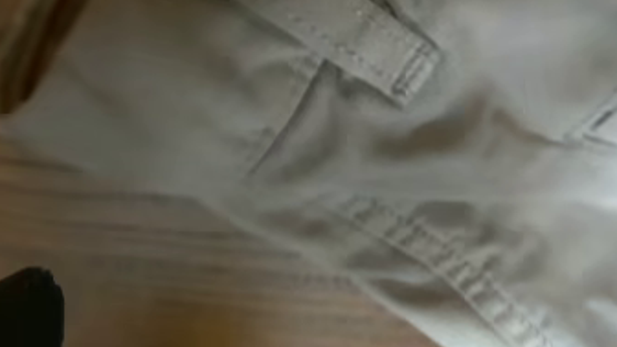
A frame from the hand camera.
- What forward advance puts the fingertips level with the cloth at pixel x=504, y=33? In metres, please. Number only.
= 0.029
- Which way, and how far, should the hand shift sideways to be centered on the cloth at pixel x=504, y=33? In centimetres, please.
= right 2.8
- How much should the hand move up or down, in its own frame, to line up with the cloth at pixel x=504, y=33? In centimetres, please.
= up 3.5
